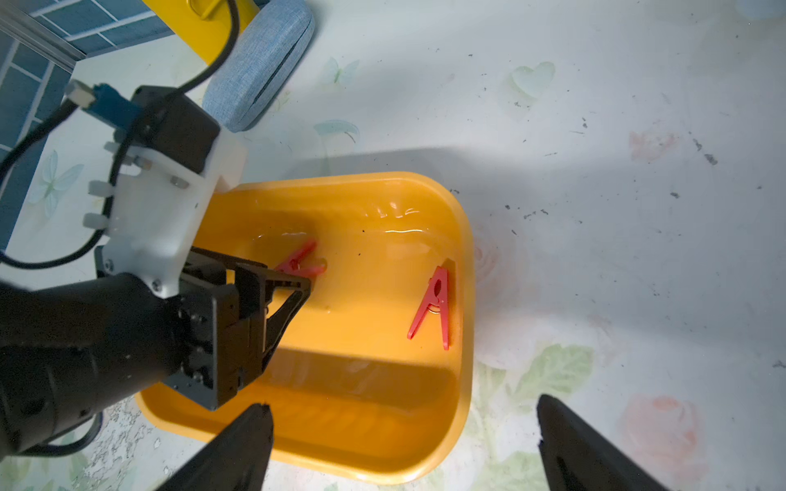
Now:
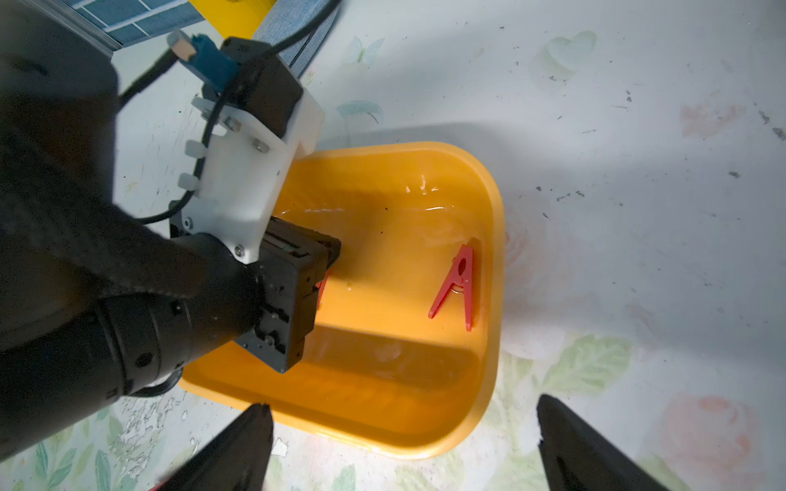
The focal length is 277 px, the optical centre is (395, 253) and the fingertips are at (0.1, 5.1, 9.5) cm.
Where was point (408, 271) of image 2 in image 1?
[386, 291]
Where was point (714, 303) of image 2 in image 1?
[662, 311]
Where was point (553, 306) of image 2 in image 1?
[523, 317]
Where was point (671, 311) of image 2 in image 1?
[627, 319]
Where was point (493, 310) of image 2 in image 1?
[467, 328]
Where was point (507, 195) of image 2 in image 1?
[478, 214]
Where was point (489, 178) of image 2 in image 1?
[457, 206]
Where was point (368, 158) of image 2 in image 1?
[341, 186]
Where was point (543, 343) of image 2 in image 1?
[515, 353]
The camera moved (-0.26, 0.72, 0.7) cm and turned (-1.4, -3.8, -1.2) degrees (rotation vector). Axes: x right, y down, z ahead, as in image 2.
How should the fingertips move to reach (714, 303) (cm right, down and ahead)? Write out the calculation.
Match in image 1: (662, 311)
Lens distortion: small
Corrected for the turn = (662, 311) rotated by (1.4, 3.8, 1.2) degrees = (697, 314)
Shift in x = 697 - 714 = -17 px
Pixels from centre = 697 - 395 = 302 px
Depth = (focal length · move right - pixels from centre · move ahead) / shift = (277 · (-0.26) - 302 · 0.7) / (-17) = (-72.02 - 211.4) / (-17) = -283.42 / (-17) = 16.7 cm
Right of the camera ≈ 19.3 cm
Down from the camera ≈ 2.8 cm
Offset = (right, down, depth) - fingertips = (19.3, 2.8, 16.7) - (0.1, 5.1, 9.5) = (19.2, -2.3, 7.2) cm
Between the fingers? no
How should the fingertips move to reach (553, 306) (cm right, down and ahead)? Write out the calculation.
Match in image 1: (523, 317)
Lens distortion: small
Corrected for the turn = (523, 317) rotated by (1.4, 3.8, 1.2) degrees = (544, 315)
Shift in x = 544 - 553 = -9 px, too small to triangulate
Depth ≈ 18.9 cm
Right of the camera ≈ 10.8 cm
Down from the camera ≈ 3.3 cm
Offset = (right, down, depth) - fingertips = (10.8, 3.3, 18.9) - (0.1, 5.1, 9.5) = (10.7, -1.8, 9.4) cm
Between the fingers? no
